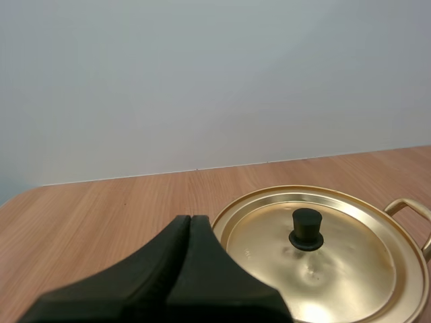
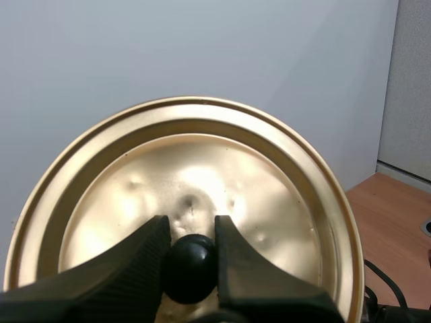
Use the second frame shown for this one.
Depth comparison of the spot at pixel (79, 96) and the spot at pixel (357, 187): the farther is the spot at pixel (357, 187).
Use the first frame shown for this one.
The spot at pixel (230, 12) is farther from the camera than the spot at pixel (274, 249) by 176mm.
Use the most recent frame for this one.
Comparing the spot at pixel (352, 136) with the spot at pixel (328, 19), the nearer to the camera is the spot at pixel (328, 19).
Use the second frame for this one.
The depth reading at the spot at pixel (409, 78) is 646mm.
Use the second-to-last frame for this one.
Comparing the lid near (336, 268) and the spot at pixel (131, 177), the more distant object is the spot at pixel (131, 177).
